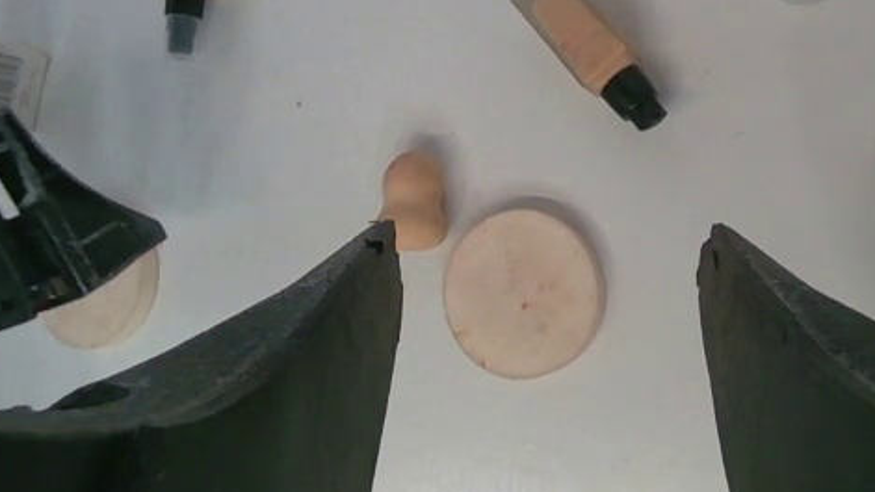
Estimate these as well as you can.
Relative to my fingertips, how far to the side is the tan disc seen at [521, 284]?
Left 1.8 cm
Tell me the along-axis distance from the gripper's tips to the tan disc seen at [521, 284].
Approximately 12.7 cm
